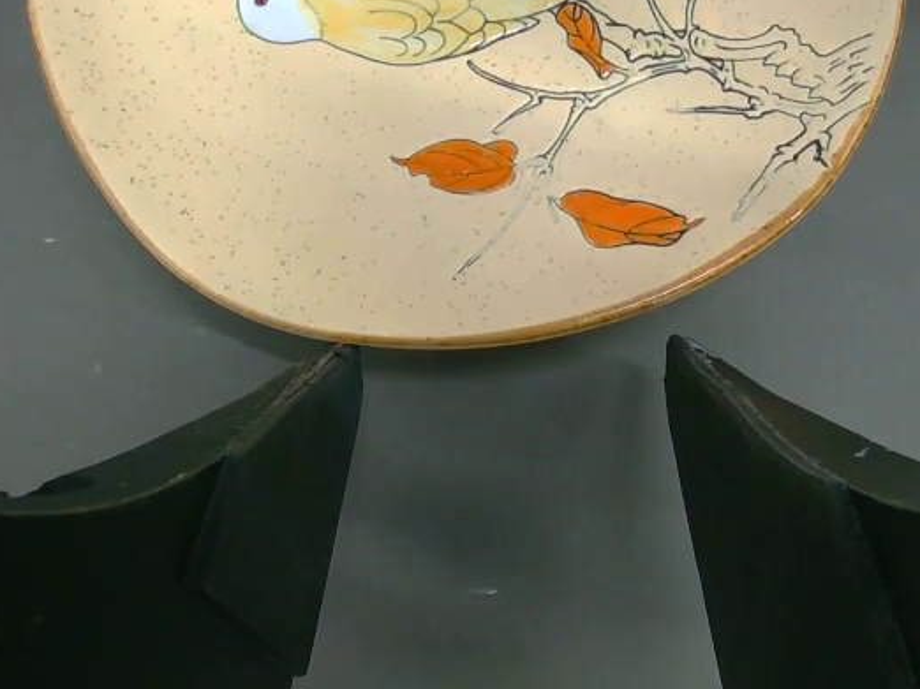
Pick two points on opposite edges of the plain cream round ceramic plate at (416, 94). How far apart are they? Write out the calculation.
Physical span: about 18.3 cm
Opposite edges: (53, 95), (880, 95)
Apparent span = 880 - 53 = 827 px
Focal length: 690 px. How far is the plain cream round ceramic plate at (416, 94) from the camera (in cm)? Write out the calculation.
Distance = focal length * physical span / apparent span = 690 * 18.3 / 827 = 15.3 cm
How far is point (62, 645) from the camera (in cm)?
5.8
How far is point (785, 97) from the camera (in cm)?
15.5
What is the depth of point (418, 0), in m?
0.17
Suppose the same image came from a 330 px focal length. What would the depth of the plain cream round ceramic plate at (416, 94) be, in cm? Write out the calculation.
Distance = focal length * physical span / apparent span = 330 * 18.3 / 827 = 7.3 cm
